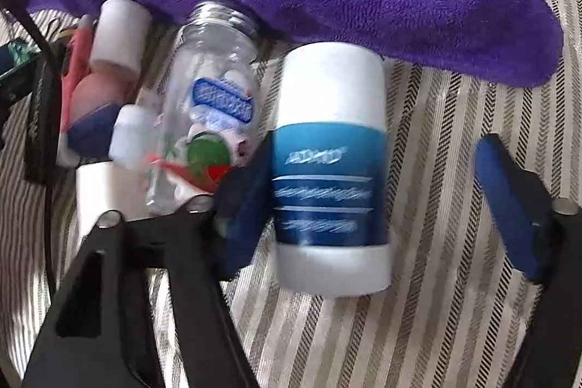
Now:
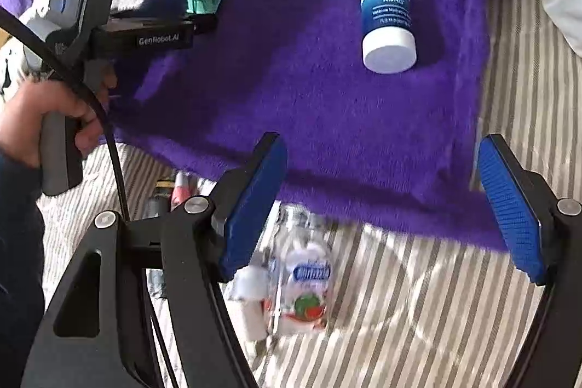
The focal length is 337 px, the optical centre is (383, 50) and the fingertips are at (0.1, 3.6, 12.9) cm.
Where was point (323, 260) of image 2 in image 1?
[243, 88]
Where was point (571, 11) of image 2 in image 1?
out of view
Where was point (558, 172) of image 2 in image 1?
[563, 3]
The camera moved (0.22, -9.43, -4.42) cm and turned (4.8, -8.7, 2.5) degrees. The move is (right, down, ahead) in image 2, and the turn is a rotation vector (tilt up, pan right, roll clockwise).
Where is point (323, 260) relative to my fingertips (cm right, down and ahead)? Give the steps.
Match in image 1: (243, 88)
Lens distortion: too large to triangulate
Depth ≈ 16.0 cm
Right of the camera ≈ -3.4 cm
Down from the camera ≈ 11.8 cm
Offset = (right, down, depth) - fingertips = (-3.4, 11.8, 16.0) - (0.1, 3.6, 12.9) = (-3.5, 8.2, 3.1) cm
Between the fingers? no
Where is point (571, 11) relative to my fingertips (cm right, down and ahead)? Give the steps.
Match in image 1: out of view, so can't triangulate
Depth ≈ 20.4 cm
Right of the camera ≈ 12.8 cm
Down from the camera ≈ -2.7 cm
Offset = (right, down, depth) - fingertips = (12.8, -2.7, 20.4) - (0.1, 3.6, 12.9) = (12.7, -6.3, 7.5) cm
Between the fingers? no
